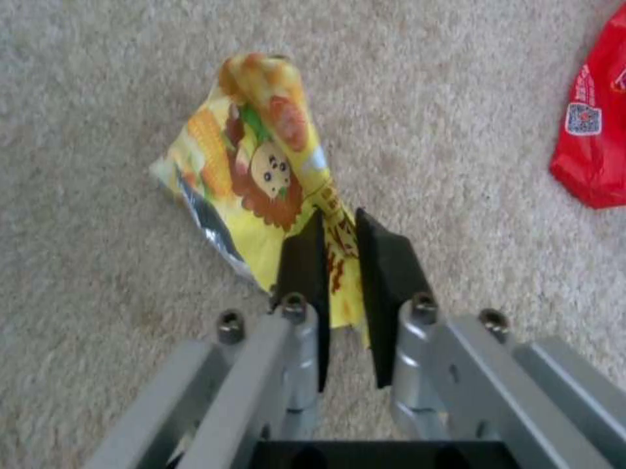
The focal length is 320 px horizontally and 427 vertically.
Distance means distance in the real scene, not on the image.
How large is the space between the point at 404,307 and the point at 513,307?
0.393 feet

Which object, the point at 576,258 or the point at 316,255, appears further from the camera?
the point at 576,258

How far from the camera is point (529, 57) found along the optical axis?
20.5 centimetres

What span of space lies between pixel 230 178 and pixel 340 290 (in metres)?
0.062

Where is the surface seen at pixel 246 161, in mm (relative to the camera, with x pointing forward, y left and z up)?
(135, 29, 24)

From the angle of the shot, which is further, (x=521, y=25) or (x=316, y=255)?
(x=521, y=25)

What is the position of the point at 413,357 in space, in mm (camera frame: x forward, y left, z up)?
(86, -28, -26)

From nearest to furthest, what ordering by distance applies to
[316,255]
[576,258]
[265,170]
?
[316,255] → [265,170] → [576,258]

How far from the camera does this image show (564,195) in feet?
0.652

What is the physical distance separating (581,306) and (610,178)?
0.221 feet

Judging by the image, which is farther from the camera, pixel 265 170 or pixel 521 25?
pixel 521 25

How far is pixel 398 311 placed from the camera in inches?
3.67

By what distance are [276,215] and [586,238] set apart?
199 mm

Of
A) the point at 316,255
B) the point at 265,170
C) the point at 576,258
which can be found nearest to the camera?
the point at 316,255

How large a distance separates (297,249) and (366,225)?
3.0cm

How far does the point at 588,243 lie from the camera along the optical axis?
19.6 centimetres

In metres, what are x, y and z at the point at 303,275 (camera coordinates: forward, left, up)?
(0.102, 0.003, -0.010)

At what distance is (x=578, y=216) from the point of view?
19.9 centimetres

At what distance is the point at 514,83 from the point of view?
198 millimetres

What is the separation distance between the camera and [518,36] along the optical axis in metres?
0.206

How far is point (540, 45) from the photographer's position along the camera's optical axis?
0.209 meters

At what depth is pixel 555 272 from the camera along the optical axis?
18.5 cm
